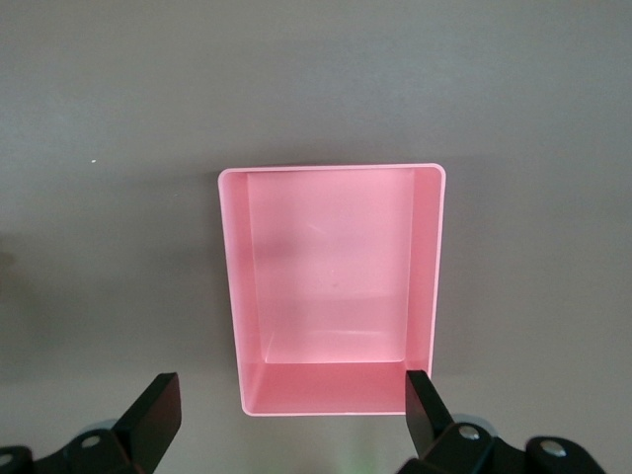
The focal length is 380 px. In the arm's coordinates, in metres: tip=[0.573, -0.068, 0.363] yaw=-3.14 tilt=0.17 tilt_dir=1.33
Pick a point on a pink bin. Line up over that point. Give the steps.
Pink bin: pixel (332, 246)
Spot straight below the gripper: (319, 206)
Error right in the picture ≈ 0.018 m
Error up in the picture ≈ -0.055 m
Picture right, in the arm's axes = (cos(yaw), sin(yaw)) = (cos(-3.14), sin(-3.14)) = (-1.000, -0.002)
Picture up, in the arm's axes = (-sin(yaw), cos(yaw)) = (0.002, -1.000)
Move = error right · picture right + error up · picture up = 0.018 · (-1.000, -0.002) + (-0.055) · (0.002, -1.000) = (-0.018, 0.055) m
Goal = tip + move = (0.573, -0.068) + (-0.018, 0.055) = (0.555, -0.013) m
Distance to move = √((-0.018)² + 0.055²) = 0.058 m
Lined up before moving (within 0.02 m)? 0.058 ≥ 0.02, so no
